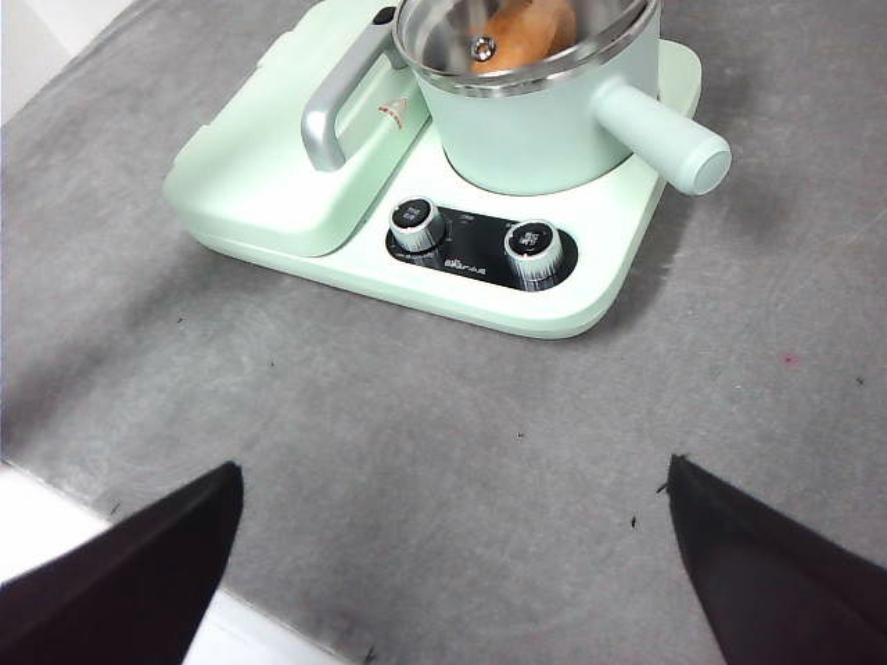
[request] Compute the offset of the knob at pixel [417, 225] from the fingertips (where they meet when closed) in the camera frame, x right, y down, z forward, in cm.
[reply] (-2.5, -9.9, 28.4)
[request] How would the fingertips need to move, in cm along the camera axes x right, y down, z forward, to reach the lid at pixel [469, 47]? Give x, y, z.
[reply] (0.8, -21.4, 28.5)
